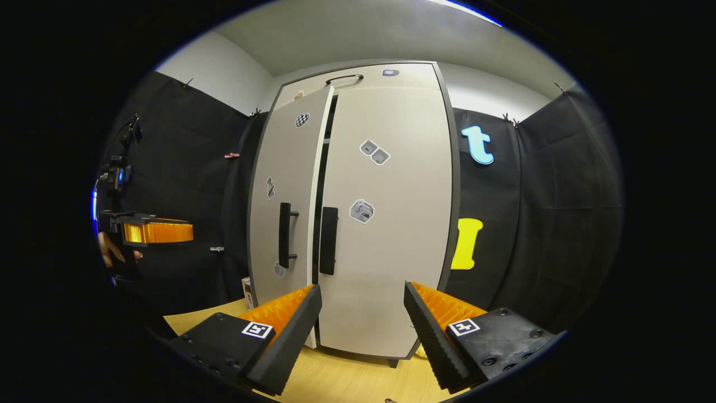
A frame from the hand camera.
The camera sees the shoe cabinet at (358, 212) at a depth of 33.7 cm.
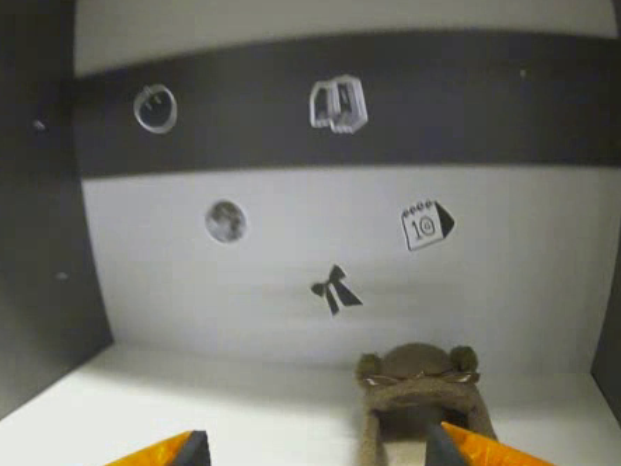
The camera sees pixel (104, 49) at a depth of 36.3 cm.
